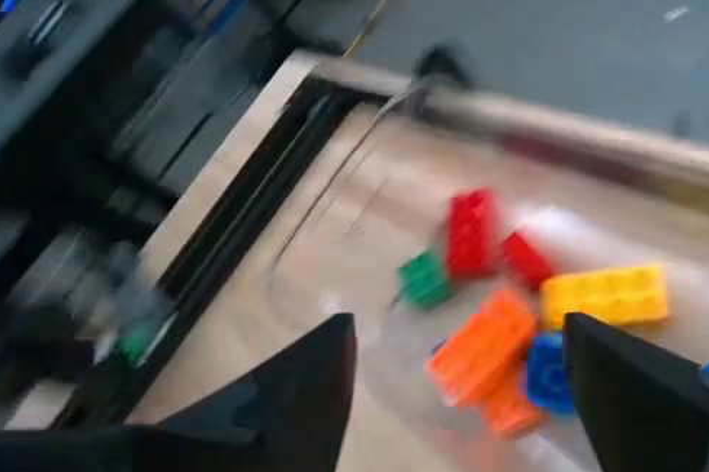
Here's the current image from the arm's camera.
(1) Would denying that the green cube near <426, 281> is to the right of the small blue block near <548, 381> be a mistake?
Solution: No.
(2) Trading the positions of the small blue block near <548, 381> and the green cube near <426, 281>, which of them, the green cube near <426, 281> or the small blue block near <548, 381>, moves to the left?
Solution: The small blue block.
